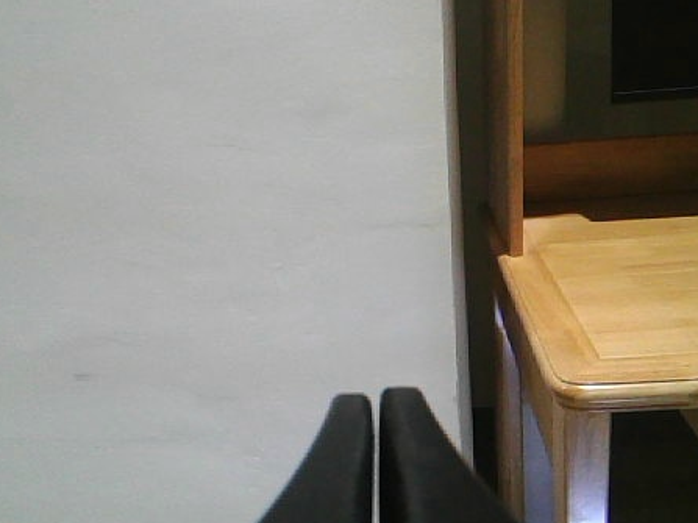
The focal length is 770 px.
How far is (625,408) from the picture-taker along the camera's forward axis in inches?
22.63

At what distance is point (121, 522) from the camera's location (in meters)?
0.999

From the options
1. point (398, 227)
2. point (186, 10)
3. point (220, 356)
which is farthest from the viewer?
point (220, 356)

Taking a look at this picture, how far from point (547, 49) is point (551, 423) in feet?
1.946

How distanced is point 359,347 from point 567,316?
0.919 feet

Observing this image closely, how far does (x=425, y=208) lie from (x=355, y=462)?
0.753 m

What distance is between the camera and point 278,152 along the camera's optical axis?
826 millimetres

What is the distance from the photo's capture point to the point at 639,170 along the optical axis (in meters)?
1.038

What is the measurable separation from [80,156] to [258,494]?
1.507 feet

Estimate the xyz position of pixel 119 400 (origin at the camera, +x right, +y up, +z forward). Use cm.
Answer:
(-27.2, -16.5, 93.6)

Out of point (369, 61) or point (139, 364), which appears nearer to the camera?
point (369, 61)

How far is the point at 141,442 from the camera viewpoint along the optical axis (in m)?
0.956

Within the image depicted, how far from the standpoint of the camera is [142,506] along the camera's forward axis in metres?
0.989

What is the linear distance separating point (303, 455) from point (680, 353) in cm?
49.4

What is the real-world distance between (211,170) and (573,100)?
52.8 centimetres

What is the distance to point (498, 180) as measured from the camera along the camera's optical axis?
89.5 cm

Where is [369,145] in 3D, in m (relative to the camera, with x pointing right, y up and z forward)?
(0.022, 0.122, 0.819)

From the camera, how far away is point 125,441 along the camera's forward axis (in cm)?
95.6

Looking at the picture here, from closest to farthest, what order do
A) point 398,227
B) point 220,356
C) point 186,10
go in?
1. point 186,10
2. point 398,227
3. point 220,356

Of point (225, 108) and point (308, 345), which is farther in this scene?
point (308, 345)

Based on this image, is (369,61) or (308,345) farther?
(308,345)

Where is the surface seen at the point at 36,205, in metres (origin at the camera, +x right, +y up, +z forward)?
(-0.339, 0.061, 0.858)

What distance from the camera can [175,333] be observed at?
0.903m
